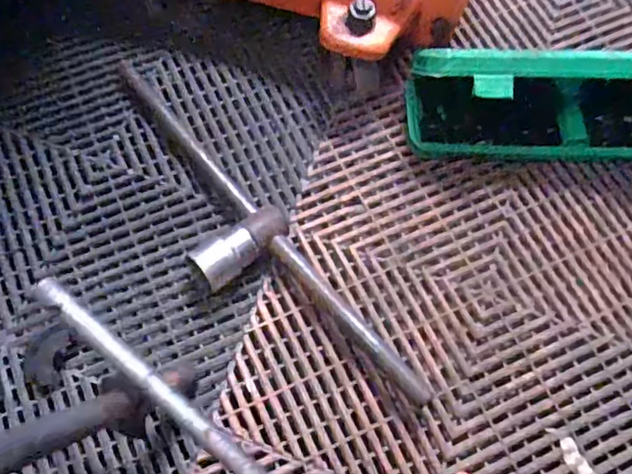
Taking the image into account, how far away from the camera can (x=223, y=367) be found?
1.714 ft

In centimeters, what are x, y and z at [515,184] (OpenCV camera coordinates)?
(20.3, -5.4, 61.9)

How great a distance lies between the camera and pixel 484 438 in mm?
520

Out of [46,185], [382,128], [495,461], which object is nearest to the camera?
[495,461]

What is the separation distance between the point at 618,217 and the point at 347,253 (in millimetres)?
281

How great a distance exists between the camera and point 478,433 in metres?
0.52

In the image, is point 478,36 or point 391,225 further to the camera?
point 478,36

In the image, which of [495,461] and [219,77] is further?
[219,77]

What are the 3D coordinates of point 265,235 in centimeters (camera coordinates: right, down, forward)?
(-4.7, -0.1, 53.8)

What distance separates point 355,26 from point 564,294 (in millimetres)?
326

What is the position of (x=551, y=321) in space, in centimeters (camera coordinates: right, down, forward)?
(21.9, 7.9, 56.7)

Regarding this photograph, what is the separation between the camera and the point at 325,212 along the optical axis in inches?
23.41

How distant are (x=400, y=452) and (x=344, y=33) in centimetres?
39.1

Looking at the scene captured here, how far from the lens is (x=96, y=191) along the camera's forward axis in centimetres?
57.7

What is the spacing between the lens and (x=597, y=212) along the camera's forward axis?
0.62 meters

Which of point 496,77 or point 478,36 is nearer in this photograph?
point 496,77

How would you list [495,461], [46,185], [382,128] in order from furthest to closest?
[382,128]
[46,185]
[495,461]

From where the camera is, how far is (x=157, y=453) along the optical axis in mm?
485

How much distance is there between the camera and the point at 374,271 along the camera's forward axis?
56.9 centimetres

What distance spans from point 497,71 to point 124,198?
37.2cm

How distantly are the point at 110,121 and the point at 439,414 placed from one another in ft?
1.43

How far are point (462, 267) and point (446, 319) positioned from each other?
5.7cm

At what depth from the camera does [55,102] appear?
612mm
